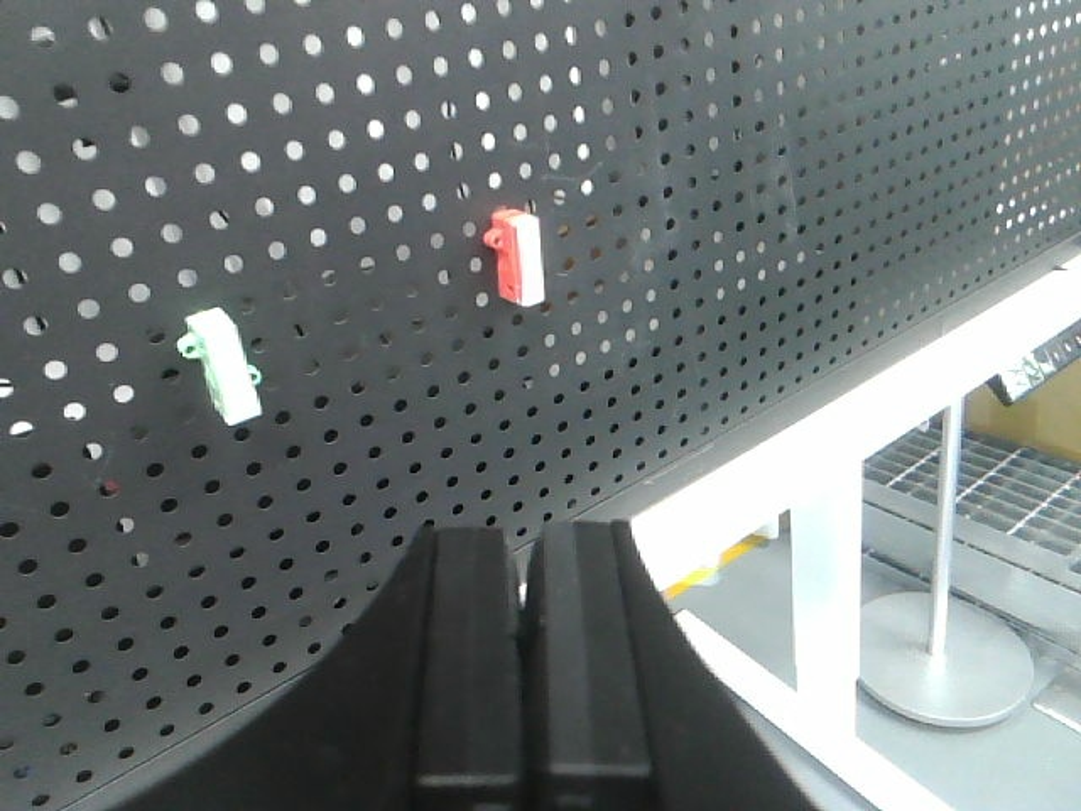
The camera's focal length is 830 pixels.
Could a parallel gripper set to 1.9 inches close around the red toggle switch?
Yes
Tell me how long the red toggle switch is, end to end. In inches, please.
Approximately 1.6 inches
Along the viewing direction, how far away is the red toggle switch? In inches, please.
Approximately 13.3 inches
